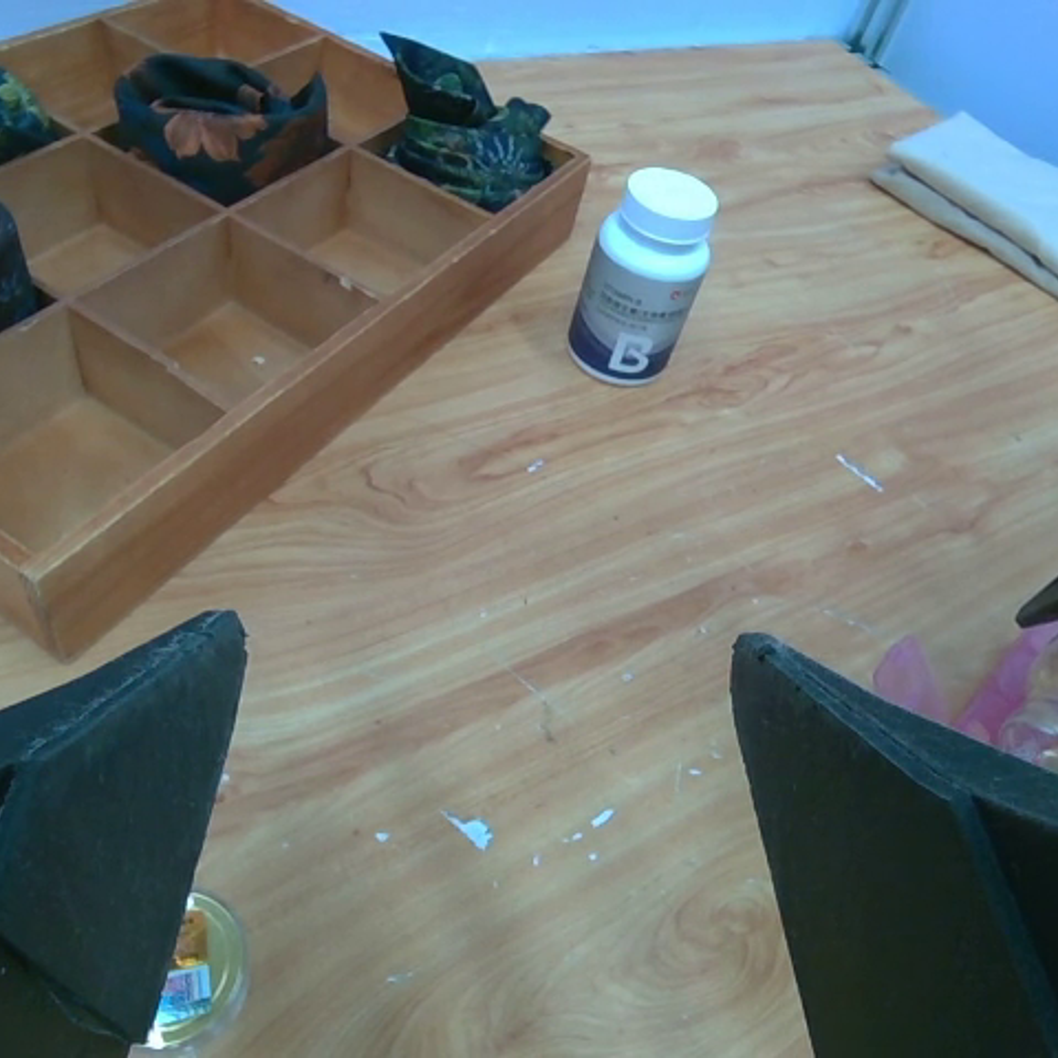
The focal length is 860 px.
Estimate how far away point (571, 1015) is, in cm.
23.8
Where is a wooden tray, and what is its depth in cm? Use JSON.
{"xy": [203, 342], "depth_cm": 37.3}
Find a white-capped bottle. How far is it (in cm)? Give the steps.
Location: (649, 263)
Endpoints: (609, 382), (679, 173)
Apparent size = √((679 − 609)² + (382 − 173)²) = 220 px
Physical size ≈ 9.4 cm
Distance from the camera = focal length × physical size ÷ apparent size = 860 × 9.4 ÷ 220 = 36.7 cm
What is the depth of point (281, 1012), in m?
0.227
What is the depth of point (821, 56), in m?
0.726
